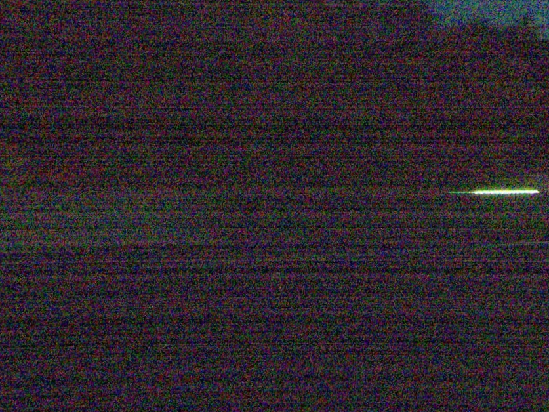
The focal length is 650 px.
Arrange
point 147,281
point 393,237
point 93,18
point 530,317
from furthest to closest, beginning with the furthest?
point 93,18 > point 393,237 > point 147,281 > point 530,317

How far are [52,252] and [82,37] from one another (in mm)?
25172

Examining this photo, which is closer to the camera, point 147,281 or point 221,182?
point 147,281

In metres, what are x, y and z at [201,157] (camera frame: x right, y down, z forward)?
(-3.85, -2.50, 34.98)

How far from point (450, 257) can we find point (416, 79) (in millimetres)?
39105

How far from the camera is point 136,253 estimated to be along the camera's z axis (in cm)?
1045

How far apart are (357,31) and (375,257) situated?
120 ft

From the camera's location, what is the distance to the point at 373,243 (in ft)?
38.3

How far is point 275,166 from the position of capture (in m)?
38.4

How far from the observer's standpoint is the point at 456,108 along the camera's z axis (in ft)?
137

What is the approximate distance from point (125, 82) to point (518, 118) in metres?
26.7

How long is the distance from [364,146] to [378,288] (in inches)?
1240

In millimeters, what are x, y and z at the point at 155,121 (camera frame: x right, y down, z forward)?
(-5776, -4038, 32225)

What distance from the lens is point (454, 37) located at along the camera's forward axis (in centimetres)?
4188

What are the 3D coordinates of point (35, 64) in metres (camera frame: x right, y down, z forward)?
(-10.93, -6.28, 30.37)

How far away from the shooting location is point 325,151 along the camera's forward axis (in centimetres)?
3757

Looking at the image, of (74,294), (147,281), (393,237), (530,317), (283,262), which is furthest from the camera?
(393,237)

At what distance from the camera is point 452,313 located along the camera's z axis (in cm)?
640

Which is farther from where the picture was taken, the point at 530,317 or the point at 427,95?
the point at 427,95

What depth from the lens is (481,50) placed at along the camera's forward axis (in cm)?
4543

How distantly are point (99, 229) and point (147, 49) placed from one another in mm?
25377

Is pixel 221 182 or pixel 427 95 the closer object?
pixel 221 182

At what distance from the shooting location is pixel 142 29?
36584 millimetres
